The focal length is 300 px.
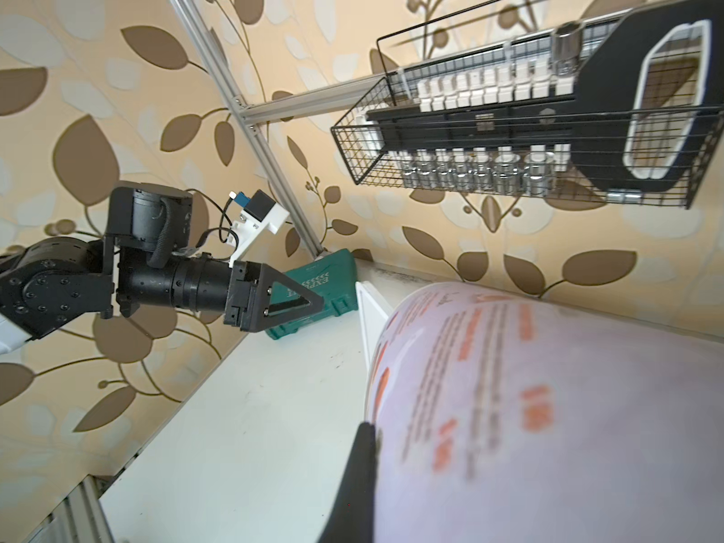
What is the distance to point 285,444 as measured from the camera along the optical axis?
1.889 ft

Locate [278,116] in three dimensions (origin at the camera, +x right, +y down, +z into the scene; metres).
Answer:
(-0.193, -0.338, 0.712)

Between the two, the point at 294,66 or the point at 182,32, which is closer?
the point at 294,66

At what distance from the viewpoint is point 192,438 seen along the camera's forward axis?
667 mm

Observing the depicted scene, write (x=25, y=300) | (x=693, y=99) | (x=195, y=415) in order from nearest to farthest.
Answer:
(x=693, y=99)
(x=25, y=300)
(x=195, y=415)

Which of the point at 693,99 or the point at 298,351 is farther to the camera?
the point at 298,351

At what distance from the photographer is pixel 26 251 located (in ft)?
1.009

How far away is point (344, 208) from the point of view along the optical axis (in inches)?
30.33

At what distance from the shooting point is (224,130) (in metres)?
0.813

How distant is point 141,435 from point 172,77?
2.635 ft

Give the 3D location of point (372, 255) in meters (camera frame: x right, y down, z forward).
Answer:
(0.030, -0.042, 0.826)

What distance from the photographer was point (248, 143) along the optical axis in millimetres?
854

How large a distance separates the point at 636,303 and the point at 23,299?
0.808 meters

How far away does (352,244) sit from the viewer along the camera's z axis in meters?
0.844

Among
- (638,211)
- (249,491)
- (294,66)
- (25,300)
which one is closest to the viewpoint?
(25,300)

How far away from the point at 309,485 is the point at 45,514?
2.004 ft

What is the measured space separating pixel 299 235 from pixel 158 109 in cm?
45.7

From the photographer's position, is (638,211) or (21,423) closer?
(638,211)

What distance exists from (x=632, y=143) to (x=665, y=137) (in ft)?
0.065

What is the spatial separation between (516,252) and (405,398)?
0.567 meters

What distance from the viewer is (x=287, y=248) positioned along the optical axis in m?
0.989

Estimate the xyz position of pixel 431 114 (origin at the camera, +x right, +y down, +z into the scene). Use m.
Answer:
(0.073, -0.152, 0.311)

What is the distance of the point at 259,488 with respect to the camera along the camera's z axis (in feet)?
1.766
